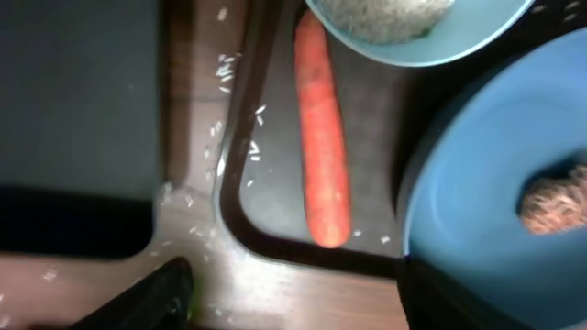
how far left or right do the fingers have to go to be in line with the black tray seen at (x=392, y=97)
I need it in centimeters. Just about 6.0 centimeters to the right.
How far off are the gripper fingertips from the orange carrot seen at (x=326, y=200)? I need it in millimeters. I estimate 84 millimeters.
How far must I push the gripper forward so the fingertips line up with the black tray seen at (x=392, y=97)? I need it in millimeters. Something like 114 millimeters.
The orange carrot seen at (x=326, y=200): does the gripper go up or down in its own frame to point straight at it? It's down in the gripper's frame.
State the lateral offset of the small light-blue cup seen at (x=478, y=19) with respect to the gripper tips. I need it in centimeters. 8.9 centimeters to the right, more or less.
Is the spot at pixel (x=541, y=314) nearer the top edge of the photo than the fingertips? No.
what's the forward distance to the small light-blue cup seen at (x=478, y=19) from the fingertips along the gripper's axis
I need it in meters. 0.089 meters ahead.
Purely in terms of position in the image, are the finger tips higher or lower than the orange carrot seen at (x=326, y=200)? The finger tips are lower in the image.
